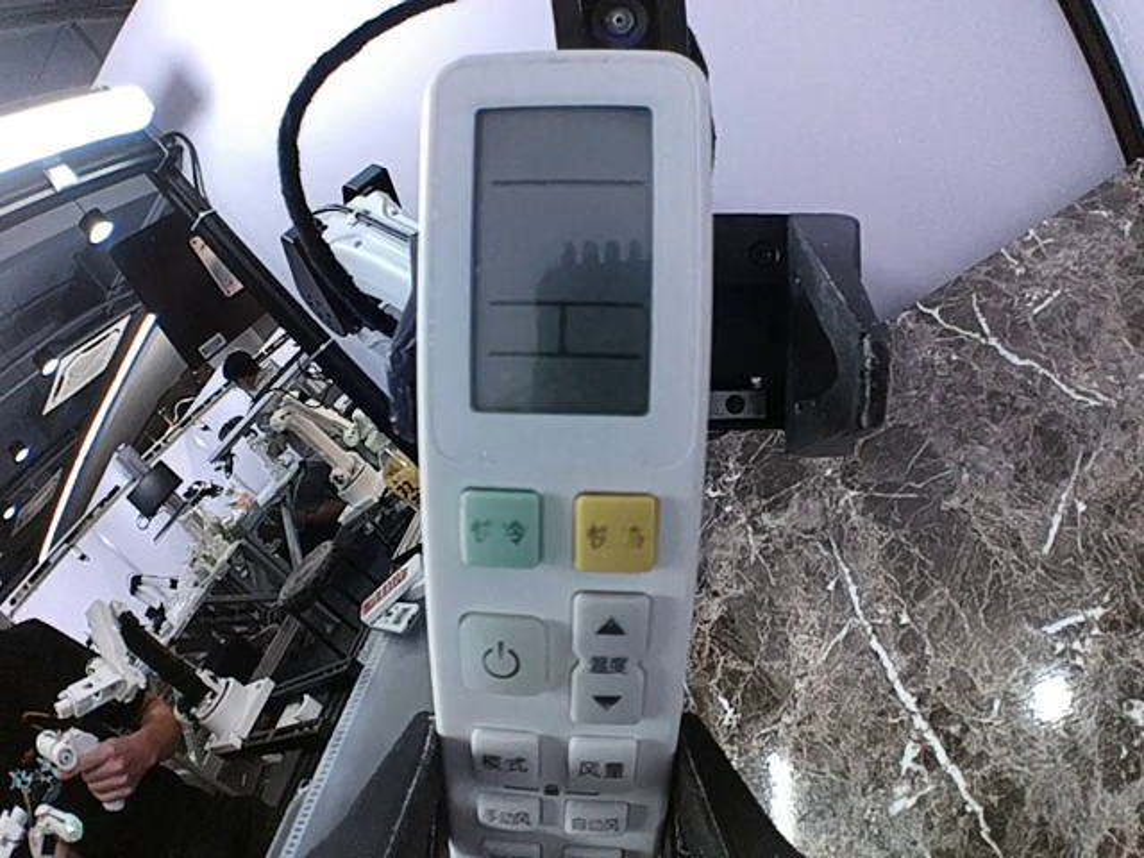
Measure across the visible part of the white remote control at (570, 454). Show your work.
Physical size ≈ 3.3 cm
Edge pixels: (421, 452), (704, 456)
Size in pixels = √((704 - 421)² + (456 - 452)²) = 283 px
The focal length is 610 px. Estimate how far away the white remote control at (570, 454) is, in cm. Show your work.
Depth = focal length · physical size / size in pixels = 610 · 3.3 / 283 = 7.1 cm
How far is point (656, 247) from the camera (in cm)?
6.6
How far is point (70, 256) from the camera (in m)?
2.972
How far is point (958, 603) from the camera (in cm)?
31.6
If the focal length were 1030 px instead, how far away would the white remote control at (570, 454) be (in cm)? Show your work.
Depth = focal length · physical size / size in pixels = 1030 · 3.3 / 283 = 12.0 cm
